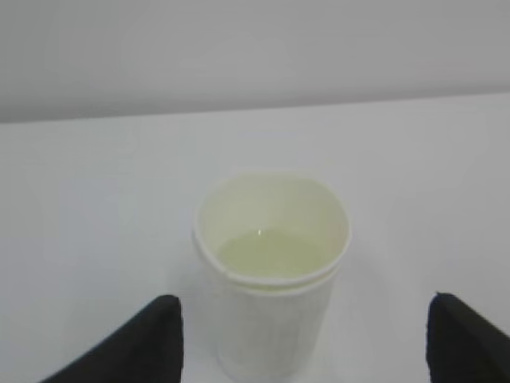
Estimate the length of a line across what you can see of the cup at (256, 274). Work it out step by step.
True size ≈ 10.3 cm
Opposite edges: (225, 371), (290, 175)
Apparent size = √((290 − 225)² + (371 − 175)²) = 206 px
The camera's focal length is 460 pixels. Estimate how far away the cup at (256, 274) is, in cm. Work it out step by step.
Distance = focal length × true size / apparent size = 460 × 10.3 / 206 = 23.0 cm
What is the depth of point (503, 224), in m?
0.360
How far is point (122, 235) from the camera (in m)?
0.315
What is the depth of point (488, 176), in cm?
41.4
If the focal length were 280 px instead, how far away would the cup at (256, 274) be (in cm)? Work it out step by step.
Distance = focal length × true size / apparent size = 280 × 10.3 / 206 = 14.0 cm
